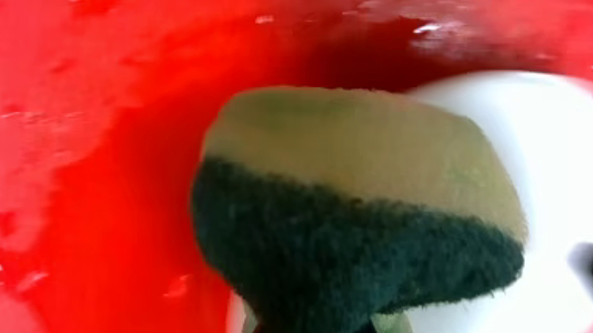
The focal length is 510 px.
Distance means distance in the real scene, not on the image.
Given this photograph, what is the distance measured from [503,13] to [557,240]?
137mm

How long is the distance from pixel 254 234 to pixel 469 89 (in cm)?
16.3

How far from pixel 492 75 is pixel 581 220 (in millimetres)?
118

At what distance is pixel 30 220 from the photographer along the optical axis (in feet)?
0.52

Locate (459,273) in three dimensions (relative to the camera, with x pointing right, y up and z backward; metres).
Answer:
(0.025, -0.016, -0.077)

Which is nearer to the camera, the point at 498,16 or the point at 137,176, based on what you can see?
the point at 137,176

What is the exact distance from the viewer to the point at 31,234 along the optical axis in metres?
0.16

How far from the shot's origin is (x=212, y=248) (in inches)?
3.00

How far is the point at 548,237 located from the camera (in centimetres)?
26.5

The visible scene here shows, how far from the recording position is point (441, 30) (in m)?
0.19

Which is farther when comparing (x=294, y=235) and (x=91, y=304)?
(x=91, y=304)

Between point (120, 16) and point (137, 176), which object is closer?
point (120, 16)

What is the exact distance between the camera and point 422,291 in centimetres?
7.6

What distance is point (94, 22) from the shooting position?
0.14 meters

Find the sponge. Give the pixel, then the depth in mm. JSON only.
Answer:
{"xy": [349, 206], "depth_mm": 71}

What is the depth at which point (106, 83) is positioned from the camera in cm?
15.1

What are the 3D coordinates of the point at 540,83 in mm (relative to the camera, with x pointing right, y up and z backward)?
(111, 38, -222)
